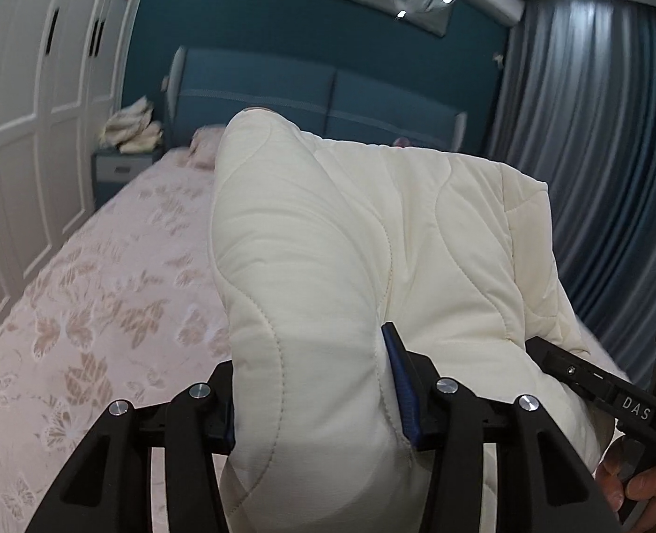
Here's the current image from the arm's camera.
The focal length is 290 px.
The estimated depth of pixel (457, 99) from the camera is 1.72 m.
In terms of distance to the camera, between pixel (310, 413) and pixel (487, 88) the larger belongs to pixel (487, 88).
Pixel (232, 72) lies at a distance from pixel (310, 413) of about 1.78 m.
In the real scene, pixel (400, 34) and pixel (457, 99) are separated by 0.63 m, point to point.
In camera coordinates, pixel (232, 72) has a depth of 1.32 m.
